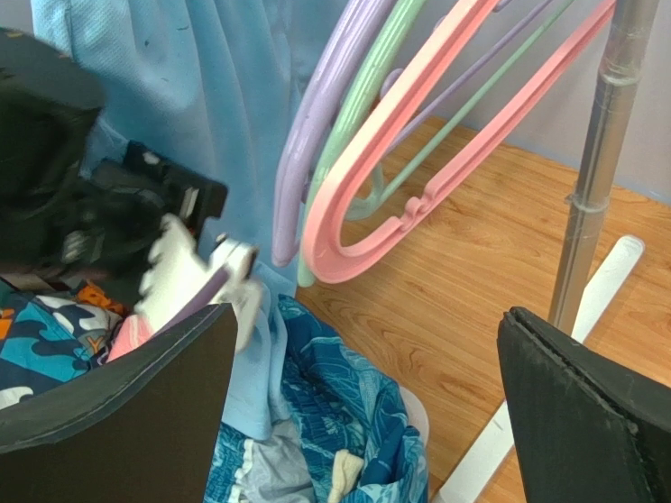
Checking the spot at (605, 86) against the spot at (458, 501), the one with less depth is the spot at (605, 86).
Checking the spot at (142, 224) against the spot at (185, 407), the one with less depth is the spot at (185, 407).
Checking the spot at (472, 412) against the spot at (345, 363), the one with less depth is the spot at (345, 363).
